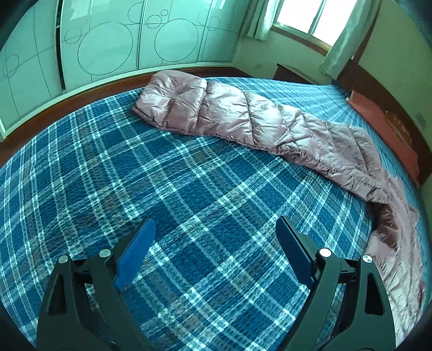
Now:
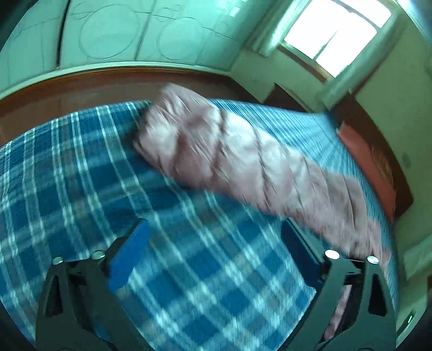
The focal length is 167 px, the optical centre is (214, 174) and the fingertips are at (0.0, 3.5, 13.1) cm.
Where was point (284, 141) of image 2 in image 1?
[280, 102]
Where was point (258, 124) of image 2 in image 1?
[250, 90]
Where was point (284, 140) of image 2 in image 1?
[281, 102]
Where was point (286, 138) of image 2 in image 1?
[284, 101]
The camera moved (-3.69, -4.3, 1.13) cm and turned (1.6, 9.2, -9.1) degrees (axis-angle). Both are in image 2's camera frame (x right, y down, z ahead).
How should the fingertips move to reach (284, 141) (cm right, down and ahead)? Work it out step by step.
Same point in image 1: (280, 102)
Lens distortion: too large to triangulate
Estimated depth ≈ 30.4 cm
Right of the camera ≈ 13.8 cm
Down from the camera ≈ -6.5 cm
From the fingertips = (right, down, depth) - fingertips = (13.8, -6.5, 30.4) - (0.0, 3.5, 13.1) = (13.8, -10.0, 17.3) cm
Is that point where the fingertips would close? no
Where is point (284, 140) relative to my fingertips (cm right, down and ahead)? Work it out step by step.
Same point in image 1: (281, 102)
Lens distortion: too large to triangulate
Estimated depth ≈ 30.9 cm
Right of the camera ≈ 14.1 cm
Down from the camera ≈ -6.9 cm
From the fingertips = (right, down, depth) - fingertips = (14.1, -6.9, 30.9) - (0.0, 3.5, 13.1) = (14.1, -10.4, 17.8) cm
Is that point where the fingertips would close? no
